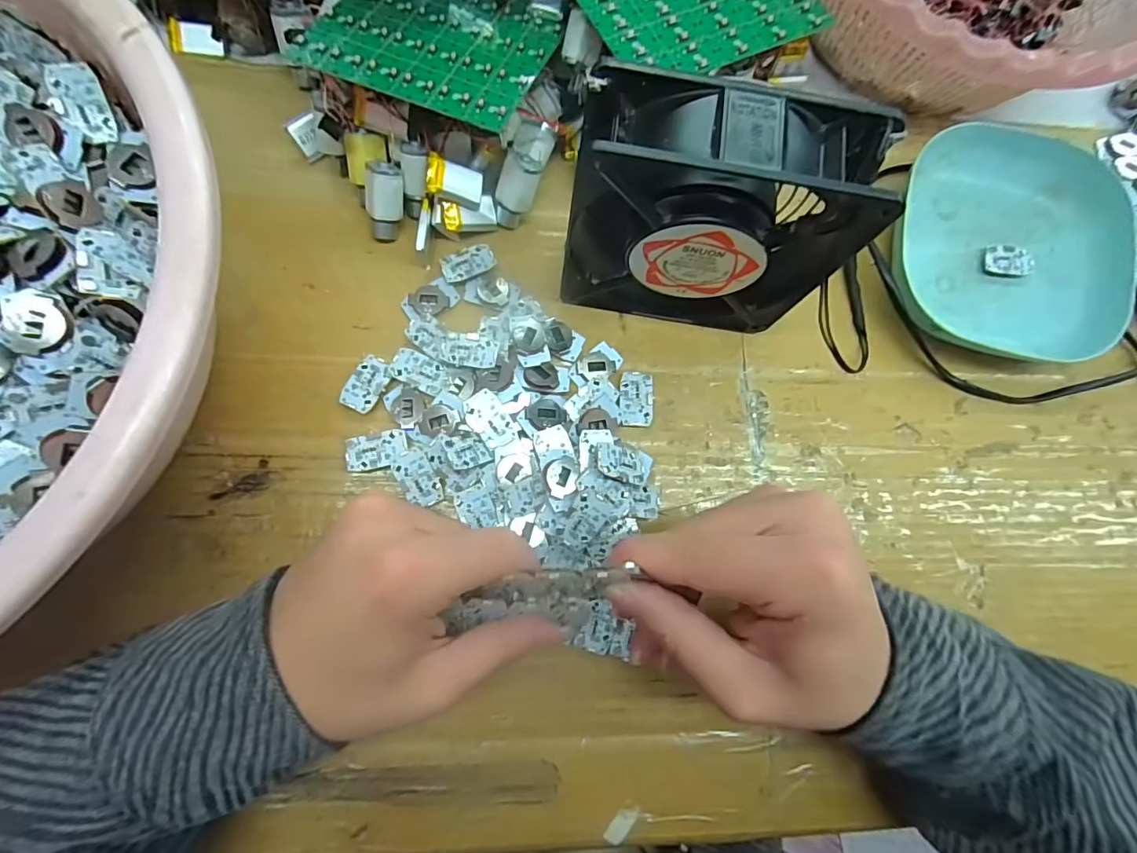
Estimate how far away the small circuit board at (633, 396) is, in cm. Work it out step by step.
Endpoints: (636, 372), (634, 427)
True size ~ 3.0 cm
Apparent size = sqrt((636 - 634)**2 + (427 - 372)**2) = 55 px
Focal length ~ 500 px
Distance from the camera = focal length * true size / apparent size = 500 * 3.0 / 55 = 27.3 cm
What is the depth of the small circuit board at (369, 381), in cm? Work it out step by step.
Endpoints: (383, 360), (349, 409)
True size ~ 3.1 cm
Apparent size = sqrt((383 - 349)**2 + (409 - 360)**2) = 60 px
Distance from the camera = focal length * true size / apparent size = 500 * 3.1 / 60 = 25.8 cm
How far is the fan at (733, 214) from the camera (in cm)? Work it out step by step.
Endpoints: (575, 164), (902, 212)
True size ~ 15.1 cm
Apparent size = sqrt((902 - 575)**2 + (212 - 164)**2) = 331 px
Distance from the camera = focal length * true size / apparent size = 500 * 15.1 / 331 = 22.8 cm
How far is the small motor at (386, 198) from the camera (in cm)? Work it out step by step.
Endpoints: (384, 162), (384, 243)
True size ~ 4.3 cm
Apparent size = 243 - 162 = 81 px
Distance from the camera = focal length * true size / apparent size = 500 * 4.3 / 81 = 26.5 cm
